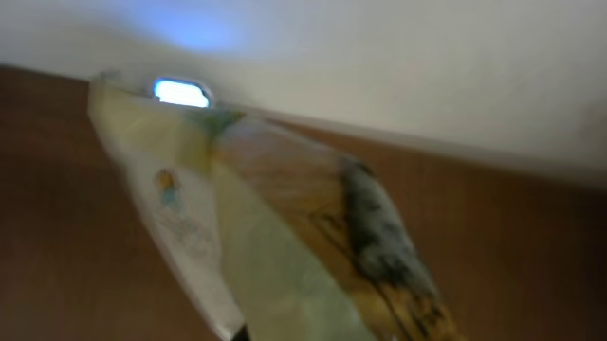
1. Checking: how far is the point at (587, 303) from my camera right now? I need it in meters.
Somewhere near 0.484 m.
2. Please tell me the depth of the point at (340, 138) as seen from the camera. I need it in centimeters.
55.4 cm or so.
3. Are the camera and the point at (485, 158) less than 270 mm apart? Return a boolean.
False
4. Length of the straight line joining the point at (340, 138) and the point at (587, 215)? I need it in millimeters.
Around 476 mm.
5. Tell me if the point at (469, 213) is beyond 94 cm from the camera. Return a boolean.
False
